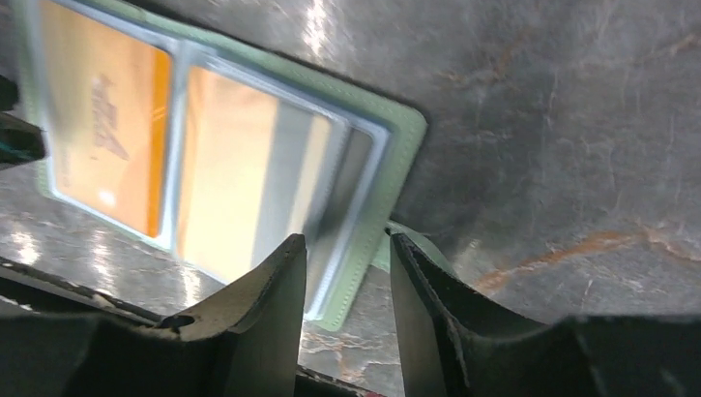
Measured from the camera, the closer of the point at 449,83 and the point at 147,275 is the point at 449,83.
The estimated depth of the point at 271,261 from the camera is 113 mm.
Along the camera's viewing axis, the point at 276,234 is 169 mm out.
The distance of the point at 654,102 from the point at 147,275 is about 220 mm.
